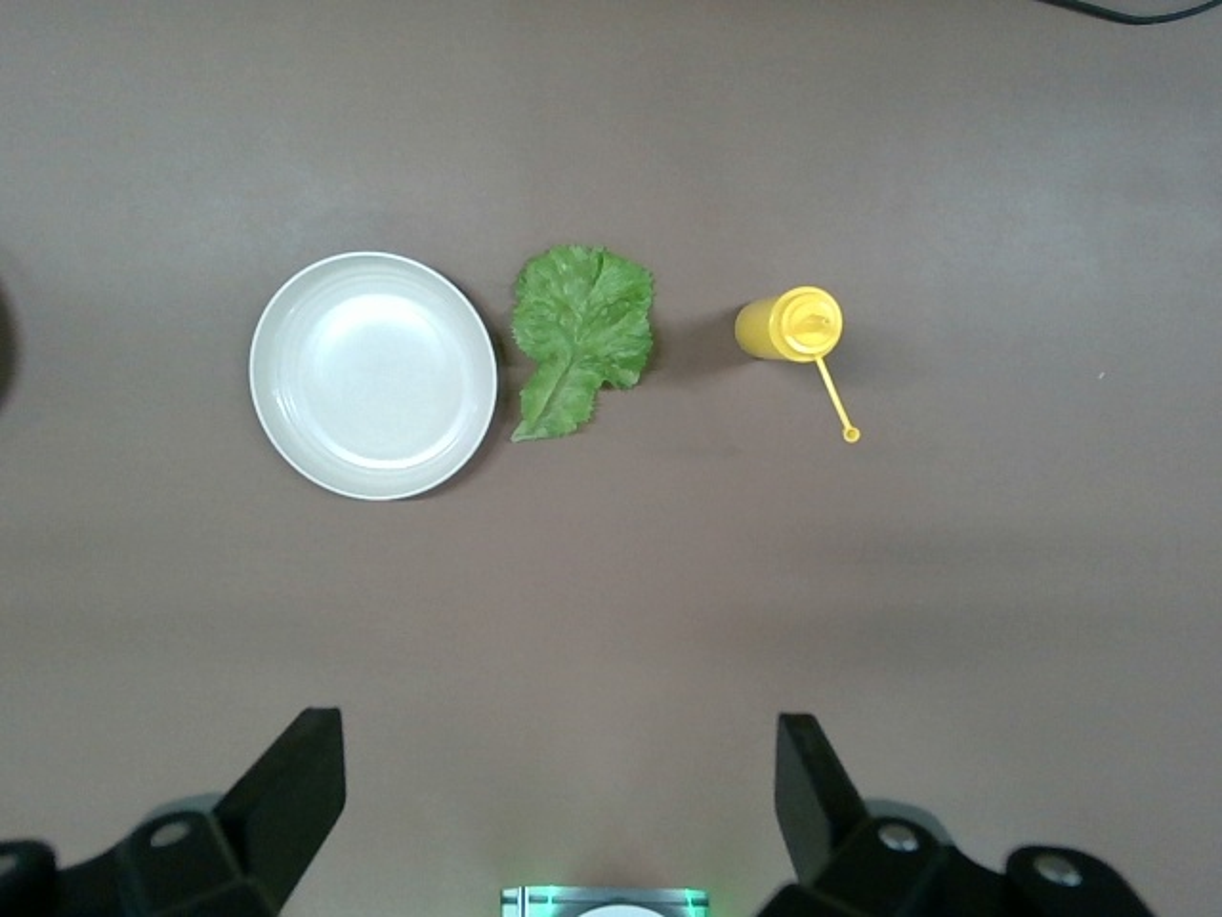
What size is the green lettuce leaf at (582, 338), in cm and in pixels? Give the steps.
True size ~ 14.2 cm
Opposite edges: (582, 247), (582, 425)
Size in the image = 425 - 247 = 178 px
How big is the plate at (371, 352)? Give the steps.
True size ~ 19.9 cm
Opposite edges: (373, 253), (373, 499)
Size in the image = 499 - 253 = 246 px
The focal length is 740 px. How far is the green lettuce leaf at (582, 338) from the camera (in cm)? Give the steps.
Distance = focal length * true size / size in the image = 740 * 14.2 / 178 = 59.0 cm
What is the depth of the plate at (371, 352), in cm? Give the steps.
Distance = focal length * true size / size in the image = 740 * 19.9 / 246 = 59.9 cm
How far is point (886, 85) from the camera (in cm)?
57.8
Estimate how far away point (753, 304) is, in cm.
55.3
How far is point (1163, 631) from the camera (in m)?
0.65
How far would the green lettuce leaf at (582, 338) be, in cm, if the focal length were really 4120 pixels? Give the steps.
Distance = focal length * true size / size in the image = 4120 * 14.2 / 178 = 328.7 cm
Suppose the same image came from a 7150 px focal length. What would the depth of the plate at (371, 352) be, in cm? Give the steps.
Distance = focal length * true size / size in the image = 7150 * 19.9 / 246 = 578.4 cm
